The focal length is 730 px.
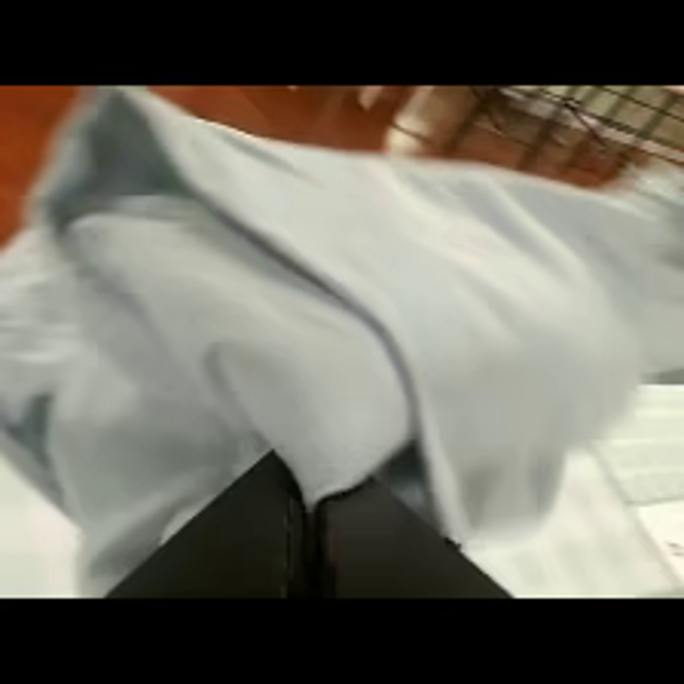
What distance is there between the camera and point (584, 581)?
0.867 m

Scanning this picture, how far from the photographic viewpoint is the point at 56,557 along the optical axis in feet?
1.932

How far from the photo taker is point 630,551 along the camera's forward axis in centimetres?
94.4

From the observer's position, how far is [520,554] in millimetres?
850

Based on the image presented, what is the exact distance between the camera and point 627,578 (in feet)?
2.983

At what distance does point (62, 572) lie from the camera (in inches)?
23.01
